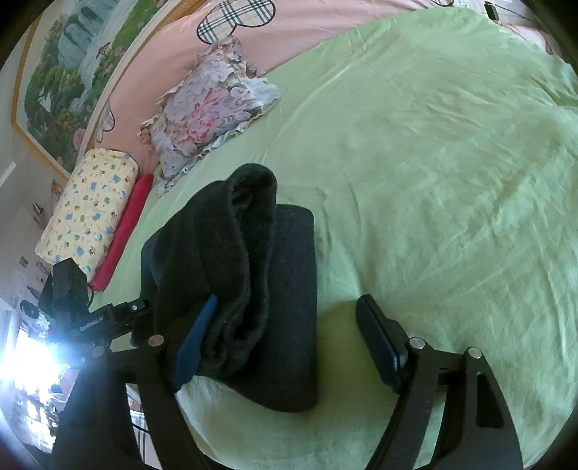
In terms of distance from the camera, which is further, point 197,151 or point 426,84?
point 197,151

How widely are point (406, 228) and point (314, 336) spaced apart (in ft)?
0.264

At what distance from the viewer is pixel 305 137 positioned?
25.7 cm

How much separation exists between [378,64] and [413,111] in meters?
0.180

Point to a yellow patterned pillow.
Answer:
[90, 213]

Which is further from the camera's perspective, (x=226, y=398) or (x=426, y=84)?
(x=426, y=84)

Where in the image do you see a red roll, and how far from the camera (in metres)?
[123,231], 0.612 metres

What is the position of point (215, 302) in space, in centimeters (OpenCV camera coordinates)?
(-3.4, 3.0, 9.9)

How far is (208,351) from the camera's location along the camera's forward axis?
0.289 feet

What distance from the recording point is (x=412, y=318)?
3.52 inches

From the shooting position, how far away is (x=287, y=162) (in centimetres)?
25.2

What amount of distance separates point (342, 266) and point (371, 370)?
0.065m

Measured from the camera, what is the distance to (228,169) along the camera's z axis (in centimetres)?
37.9

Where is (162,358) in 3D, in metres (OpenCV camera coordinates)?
(-0.046, 0.043, 0.064)

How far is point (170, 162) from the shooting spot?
55.2 centimetres

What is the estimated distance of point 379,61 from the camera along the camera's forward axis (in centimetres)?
25.3

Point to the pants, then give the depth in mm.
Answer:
(289, 289), 119 mm

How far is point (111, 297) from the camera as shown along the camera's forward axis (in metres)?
0.473

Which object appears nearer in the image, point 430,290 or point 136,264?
point 430,290

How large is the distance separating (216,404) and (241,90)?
1.829 ft
